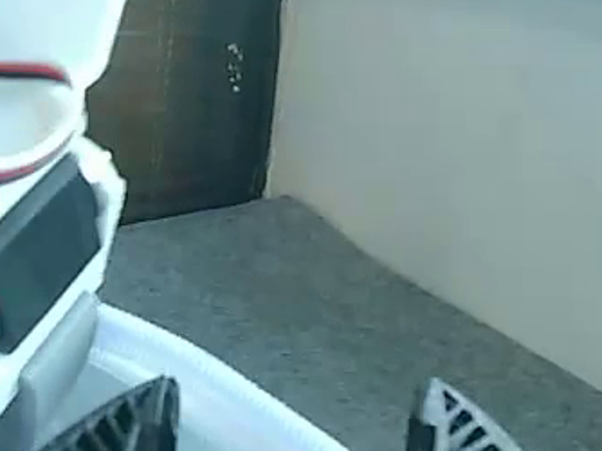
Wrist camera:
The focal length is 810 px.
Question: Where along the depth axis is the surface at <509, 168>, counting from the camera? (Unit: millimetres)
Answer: about 554 millimetres

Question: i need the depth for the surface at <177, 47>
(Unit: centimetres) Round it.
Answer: about 71 centimetres

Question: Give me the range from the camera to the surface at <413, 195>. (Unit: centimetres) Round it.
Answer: about 63 centimetres

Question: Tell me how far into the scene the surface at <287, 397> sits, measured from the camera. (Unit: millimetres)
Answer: about 476 millimetres

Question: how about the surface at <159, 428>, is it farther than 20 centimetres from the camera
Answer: no

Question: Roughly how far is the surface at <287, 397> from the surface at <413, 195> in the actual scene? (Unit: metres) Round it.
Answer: about 0.22 metres

